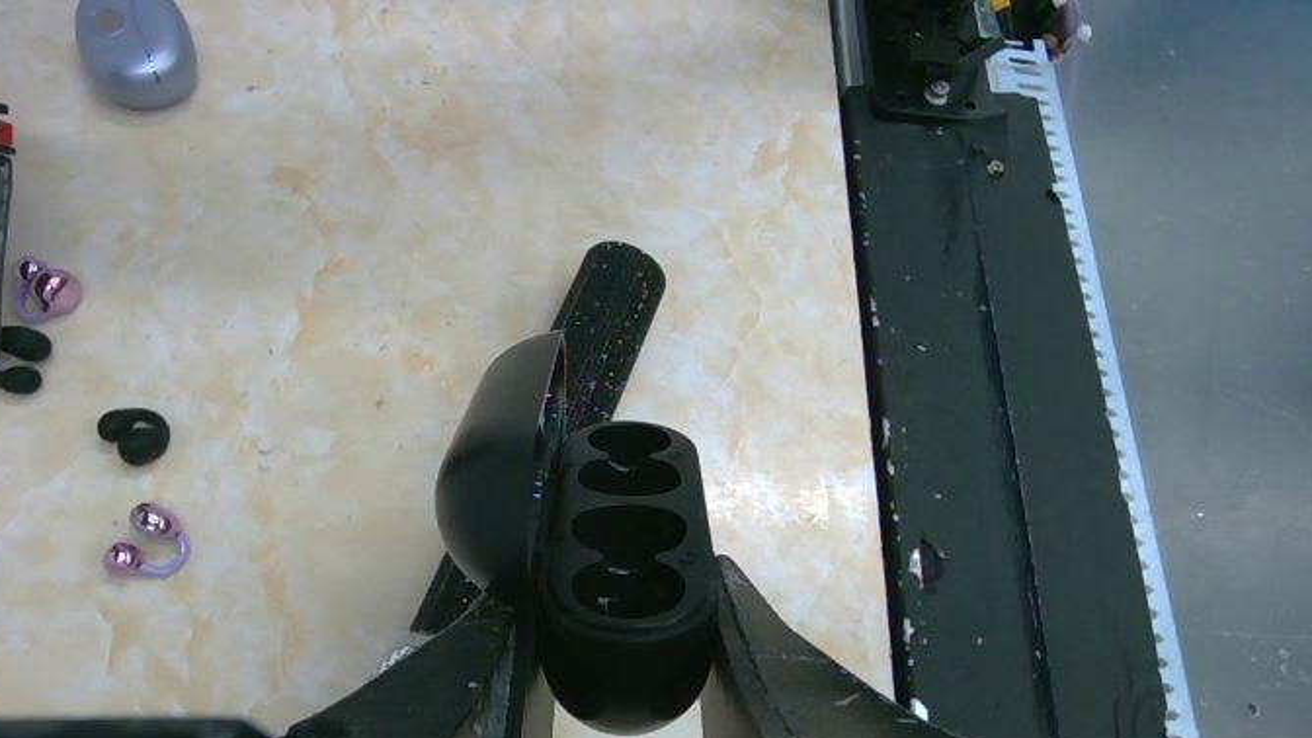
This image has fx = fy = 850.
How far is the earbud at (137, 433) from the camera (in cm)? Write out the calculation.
True span ≈ 2.7 cm
Edge pixels: (112, 410), (161, 456)
Apparent span = √((161 - 112)² + (456 - 410)²) = 67 px
Distance from the camera = focal length × true span / apparent span = 850 × 2.7 / 67 = 34.3 cm
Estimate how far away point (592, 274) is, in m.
0.361
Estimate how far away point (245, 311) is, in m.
0.368
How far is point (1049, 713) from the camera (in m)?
0.351
